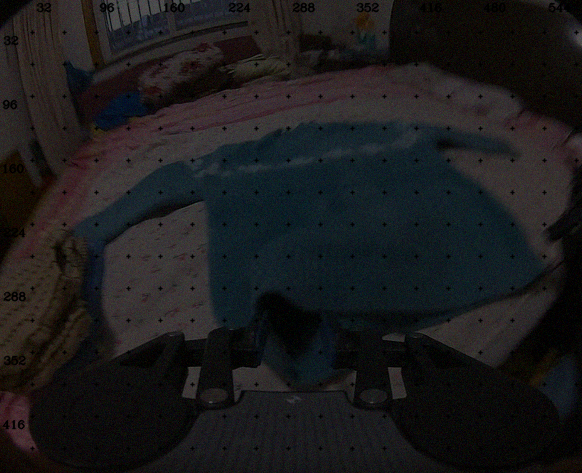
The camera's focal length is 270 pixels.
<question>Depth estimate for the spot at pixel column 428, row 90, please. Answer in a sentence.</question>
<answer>The depth of the spot at pixel column 428, row 90 is 91.8 cm.</answer>
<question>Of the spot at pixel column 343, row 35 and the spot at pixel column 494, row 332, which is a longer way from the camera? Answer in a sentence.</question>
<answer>Of the pair the spot at pixel column 343, row 35 and the spot at pixel column 494, row 332, the one farther out is the spot at pixel column 343, row 35.</answer>
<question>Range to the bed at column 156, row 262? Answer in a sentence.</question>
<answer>Relative to the camera, the bed at column 156, row 262 sits at a depth of 31.8 cm.</answer>
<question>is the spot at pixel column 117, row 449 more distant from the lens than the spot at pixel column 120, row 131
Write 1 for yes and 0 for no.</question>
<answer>0</answer>
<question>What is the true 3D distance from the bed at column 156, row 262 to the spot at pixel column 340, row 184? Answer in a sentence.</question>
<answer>The straight-line distance between the bed at column 156, row 262 and the spot at pixel column 340, row 184 is 27.6 cm.</answer>
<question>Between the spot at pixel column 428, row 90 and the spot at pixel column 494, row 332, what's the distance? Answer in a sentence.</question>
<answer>A string stretched from the spot at pixel column 428, row 90 to the spot at pixel column 494, row 332 would measure 112.3 cm.</answer>
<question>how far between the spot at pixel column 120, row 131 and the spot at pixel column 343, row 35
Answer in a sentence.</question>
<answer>The direct distance between the spot at pixel column 120, row 131 and the spot at pixel column 343, row 35 works out to 200.1 cm.</answer>
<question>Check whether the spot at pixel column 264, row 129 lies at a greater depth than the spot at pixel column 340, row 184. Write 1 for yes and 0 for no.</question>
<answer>1</answer>
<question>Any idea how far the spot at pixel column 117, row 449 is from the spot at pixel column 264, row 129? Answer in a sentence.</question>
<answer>From the spot at pixel column 117, row 449 to the spot at pixel column 264, row 129 it is 69.3 cm.</answer>
